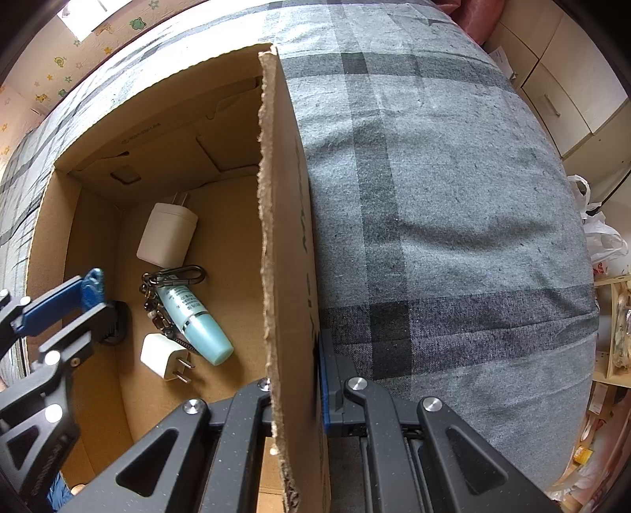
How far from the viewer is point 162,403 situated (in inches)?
6.58

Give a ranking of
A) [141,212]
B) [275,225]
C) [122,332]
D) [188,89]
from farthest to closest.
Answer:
1. [141,212]
2. [122,332]
3. [188,89]
4. [275,225]

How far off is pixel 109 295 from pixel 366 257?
24.9 centimetres

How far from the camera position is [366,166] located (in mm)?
176

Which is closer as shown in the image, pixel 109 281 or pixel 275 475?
pixel 275 475

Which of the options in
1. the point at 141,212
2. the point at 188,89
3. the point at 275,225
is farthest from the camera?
the point at 141,212

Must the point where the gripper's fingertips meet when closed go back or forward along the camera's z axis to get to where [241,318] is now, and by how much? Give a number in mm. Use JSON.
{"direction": "forward", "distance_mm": 41}

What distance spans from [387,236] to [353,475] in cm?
18.6

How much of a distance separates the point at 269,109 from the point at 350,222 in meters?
0.115

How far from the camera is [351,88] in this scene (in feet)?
0.632

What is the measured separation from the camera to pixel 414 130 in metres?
0.176

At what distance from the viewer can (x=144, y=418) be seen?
16.7 cm

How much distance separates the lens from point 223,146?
152 mm

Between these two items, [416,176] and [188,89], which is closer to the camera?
[188,89]

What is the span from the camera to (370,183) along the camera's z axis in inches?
6.82

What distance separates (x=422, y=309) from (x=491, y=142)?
0.593ft

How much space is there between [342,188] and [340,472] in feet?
0.724

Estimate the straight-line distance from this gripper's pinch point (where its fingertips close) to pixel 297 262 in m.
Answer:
0.060

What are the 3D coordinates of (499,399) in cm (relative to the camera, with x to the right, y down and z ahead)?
(14.8, 9.8, 12.8)

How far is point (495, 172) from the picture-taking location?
157 millimetres

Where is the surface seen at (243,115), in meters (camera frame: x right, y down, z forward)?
(-0.043, -0.100, 0.126)

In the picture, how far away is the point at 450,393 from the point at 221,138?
0.804ft

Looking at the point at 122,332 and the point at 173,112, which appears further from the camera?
the point at 122,332

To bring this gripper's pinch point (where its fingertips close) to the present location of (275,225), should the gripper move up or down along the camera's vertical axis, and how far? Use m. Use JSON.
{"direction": "up", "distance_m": 0.049}

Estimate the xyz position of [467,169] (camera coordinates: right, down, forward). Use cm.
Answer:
(13.4, -8.9, 16.3)

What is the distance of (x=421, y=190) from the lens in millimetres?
167

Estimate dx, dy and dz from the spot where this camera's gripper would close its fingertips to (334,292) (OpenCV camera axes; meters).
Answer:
(0.015, -0.024, 0.035)
